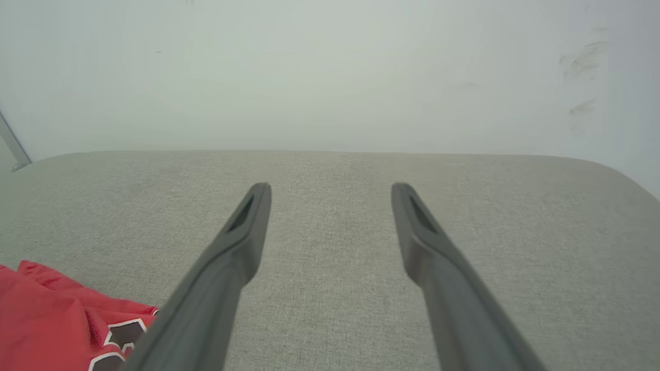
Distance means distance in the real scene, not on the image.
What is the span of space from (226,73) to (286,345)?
580mm

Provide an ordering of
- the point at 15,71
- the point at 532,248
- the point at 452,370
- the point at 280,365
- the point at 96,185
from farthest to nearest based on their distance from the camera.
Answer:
the point at 15,71, the point at 96,185, the point at 532,248, the point at 280,365, the point at 452,370

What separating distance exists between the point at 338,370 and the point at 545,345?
0.512 feet

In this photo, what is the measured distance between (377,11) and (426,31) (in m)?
0.097

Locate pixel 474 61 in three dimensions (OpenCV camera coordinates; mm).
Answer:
(265, -229, 545)

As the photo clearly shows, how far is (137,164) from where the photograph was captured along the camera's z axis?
1.731ft

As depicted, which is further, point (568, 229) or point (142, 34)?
point (142, 34)

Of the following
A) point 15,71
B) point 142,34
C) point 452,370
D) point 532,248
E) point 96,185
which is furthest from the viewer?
point 15,71

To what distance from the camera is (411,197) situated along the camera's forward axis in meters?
0.098

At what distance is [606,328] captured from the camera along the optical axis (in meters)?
0.232

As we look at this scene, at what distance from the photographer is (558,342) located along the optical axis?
0.744 feet

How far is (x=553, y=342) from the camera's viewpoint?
0.226m

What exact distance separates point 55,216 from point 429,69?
2.119ft

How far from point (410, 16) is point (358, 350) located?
53.3cm

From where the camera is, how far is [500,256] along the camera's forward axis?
295 millimetres

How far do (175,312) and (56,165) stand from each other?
0.709m

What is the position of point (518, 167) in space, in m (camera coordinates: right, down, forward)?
(0.272, -0.026, 0.433)

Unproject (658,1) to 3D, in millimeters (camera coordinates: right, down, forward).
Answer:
(529, -295, 443)

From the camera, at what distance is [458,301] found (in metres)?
0.065

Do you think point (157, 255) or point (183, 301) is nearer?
point (183, 301)

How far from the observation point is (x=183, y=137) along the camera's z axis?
0.755 meters

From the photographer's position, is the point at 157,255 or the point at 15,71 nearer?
the point at 157,255

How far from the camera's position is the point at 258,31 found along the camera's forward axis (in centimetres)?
58.6
